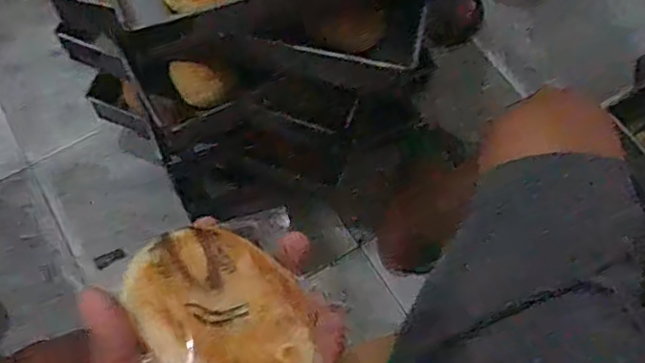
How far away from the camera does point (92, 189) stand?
3.161 ft

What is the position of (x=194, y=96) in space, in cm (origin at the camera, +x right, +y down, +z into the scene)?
(-15.9, -10.5, 71.9)

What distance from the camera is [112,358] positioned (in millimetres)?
263

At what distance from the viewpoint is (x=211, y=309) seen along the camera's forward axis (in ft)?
0.958

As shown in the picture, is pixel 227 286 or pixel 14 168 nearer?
pixel 227 286

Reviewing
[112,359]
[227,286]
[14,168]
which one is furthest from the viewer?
[14,168]

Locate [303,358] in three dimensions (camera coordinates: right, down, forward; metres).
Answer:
(-0.010, 0.087, 0.298)

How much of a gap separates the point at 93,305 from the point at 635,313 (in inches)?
15.11

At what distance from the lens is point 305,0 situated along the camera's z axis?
0.678 meters

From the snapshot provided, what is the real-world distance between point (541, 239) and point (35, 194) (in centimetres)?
77.5

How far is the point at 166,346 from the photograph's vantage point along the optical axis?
0.271m

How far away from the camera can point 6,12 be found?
1107mm

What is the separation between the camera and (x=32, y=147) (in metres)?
0.984

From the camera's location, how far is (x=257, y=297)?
308 mm

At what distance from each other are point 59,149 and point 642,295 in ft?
2.865

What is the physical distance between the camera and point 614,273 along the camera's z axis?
463 mm

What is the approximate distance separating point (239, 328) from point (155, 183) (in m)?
0.719

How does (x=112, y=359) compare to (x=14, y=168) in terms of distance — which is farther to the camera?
(x=14, y=168)

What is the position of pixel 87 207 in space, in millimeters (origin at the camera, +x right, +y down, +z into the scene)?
(-393, 43, 956)

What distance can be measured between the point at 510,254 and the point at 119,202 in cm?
64.2

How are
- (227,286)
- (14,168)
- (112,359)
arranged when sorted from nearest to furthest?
1. (112,359)
2. (227,286)
3. (14,168)

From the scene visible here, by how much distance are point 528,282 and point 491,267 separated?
0.036m

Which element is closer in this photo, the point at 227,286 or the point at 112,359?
the point at 112,359
